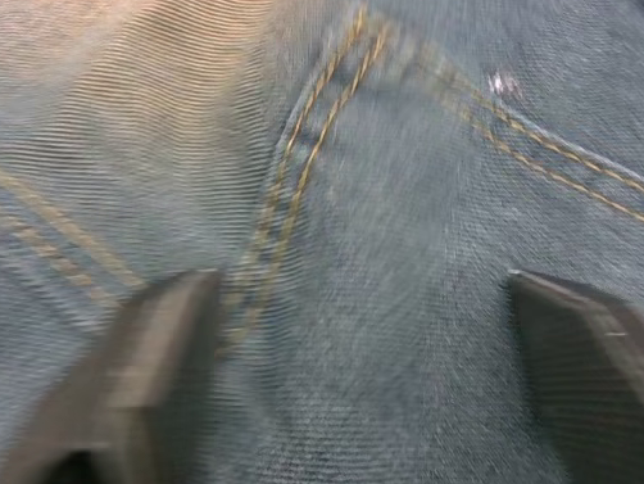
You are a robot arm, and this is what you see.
Q: am i right that the point at (x=176, y=329) is further from camera than the point at (x=248, y=284)
Return a boolean.
A: False
Q: closer one? the point at (x=484, y=140) / the point at (x=517, y=326)
Tell me briefly.
A: The point at (x=517, y=326) is closer.
Q: what depth is the point at (x=326, y=367) at
Measure in meters. Tell me briefly.
A: I'd say 0.093m.
Q: The point at (x=296, y=398) — depth? Measure in meters. Tell me briefly.
A: Somewhere near 0.090m.
Q: Depth estimate for the point at (x=69, y=190), please. Measure in meters. Tell me briefly.
A: About 0.101m from the camera.
Q: Quick check: how far is the point at (x=484, y=140) from the point at (x=69, y=190)? Measure in meters. Tell me briefly.
A: Looks like 0.091m.
